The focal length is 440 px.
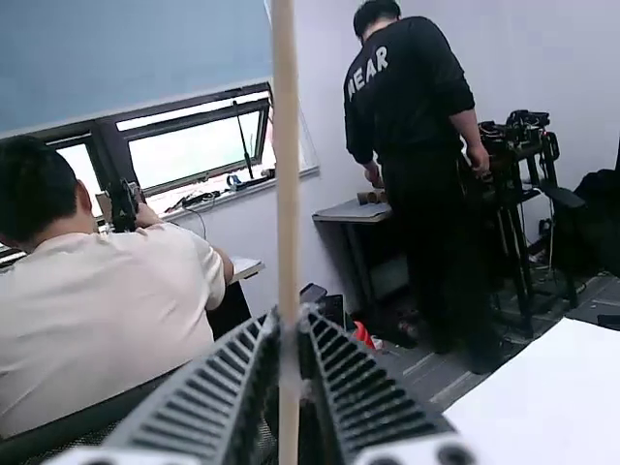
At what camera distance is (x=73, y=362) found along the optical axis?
64.6 cm

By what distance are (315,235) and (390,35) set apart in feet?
4.011

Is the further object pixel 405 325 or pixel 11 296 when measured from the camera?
pixel 405 325

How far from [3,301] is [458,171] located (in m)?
1.376

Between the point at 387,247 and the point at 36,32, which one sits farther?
the point at 387,247

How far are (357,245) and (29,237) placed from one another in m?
1.709

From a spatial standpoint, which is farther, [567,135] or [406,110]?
[567,135]

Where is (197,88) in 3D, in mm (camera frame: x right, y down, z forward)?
(-568, -721, 2184)

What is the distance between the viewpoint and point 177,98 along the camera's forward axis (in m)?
2.148

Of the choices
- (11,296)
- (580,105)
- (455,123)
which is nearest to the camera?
(11,296)

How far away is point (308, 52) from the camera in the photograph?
8.040 ft

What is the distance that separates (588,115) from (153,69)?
7.736 feet

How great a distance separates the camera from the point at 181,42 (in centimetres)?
214.4

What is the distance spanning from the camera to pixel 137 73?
205.8 centimetres

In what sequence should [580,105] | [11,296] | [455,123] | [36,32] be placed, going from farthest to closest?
[580,105] → [36,32] → [455,123] → [11,296]

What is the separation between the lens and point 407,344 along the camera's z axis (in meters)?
2.085

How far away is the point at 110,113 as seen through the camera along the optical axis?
2.018m

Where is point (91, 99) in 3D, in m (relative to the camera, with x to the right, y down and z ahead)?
(-0.989, -0.604, 1.978)

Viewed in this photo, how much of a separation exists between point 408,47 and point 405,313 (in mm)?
1373

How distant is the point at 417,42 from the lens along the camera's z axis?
1.435m

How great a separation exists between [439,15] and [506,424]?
3075 mm

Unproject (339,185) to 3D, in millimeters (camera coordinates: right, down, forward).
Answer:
(166, -279, 2547)

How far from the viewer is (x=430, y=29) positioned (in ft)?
4.714
